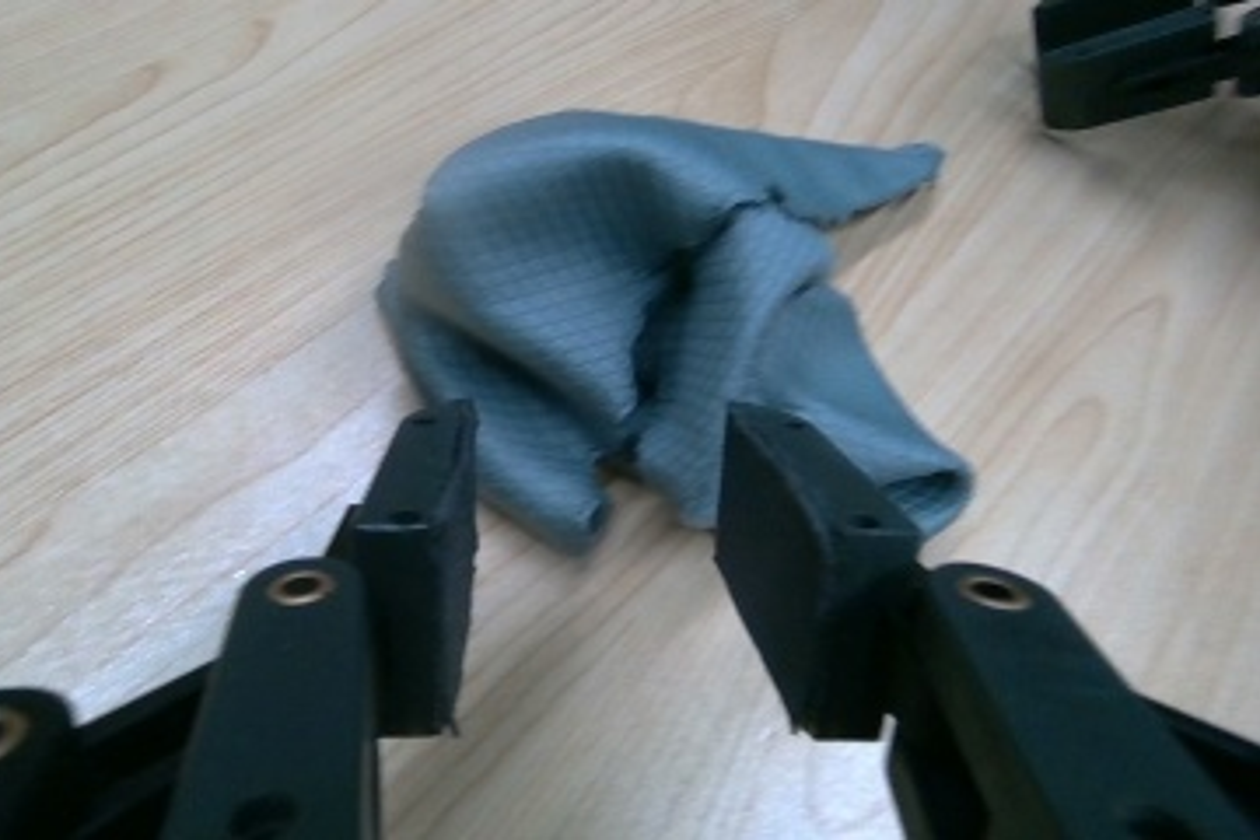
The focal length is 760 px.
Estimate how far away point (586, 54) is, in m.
0.224
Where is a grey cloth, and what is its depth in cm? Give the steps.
Pixel: (610, 299)
Edge pixels: (657, 122), (681, 516)
Size in pixels = sqrt((681 - 657)^2 + (516 - 122)^2) = 395 px
Real size: about 7.4 cm
Depth = focal length * real size / size in pixels = 760 * 7.4 / 395 = 14.2 cm
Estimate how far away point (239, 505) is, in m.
0.140
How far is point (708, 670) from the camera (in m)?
0.136
